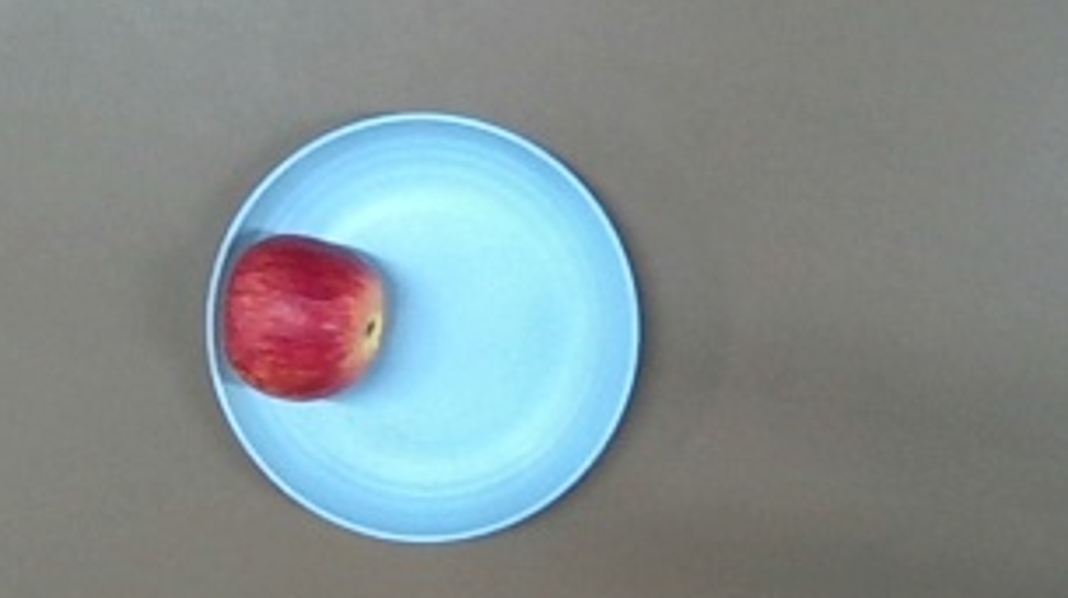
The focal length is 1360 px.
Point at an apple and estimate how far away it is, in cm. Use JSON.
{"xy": [302, 299], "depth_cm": 57.4}
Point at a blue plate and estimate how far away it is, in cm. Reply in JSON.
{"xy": [498, 386], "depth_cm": 64.6}
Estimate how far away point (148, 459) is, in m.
0.665
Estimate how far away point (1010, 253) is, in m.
0.637
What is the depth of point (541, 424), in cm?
64.5
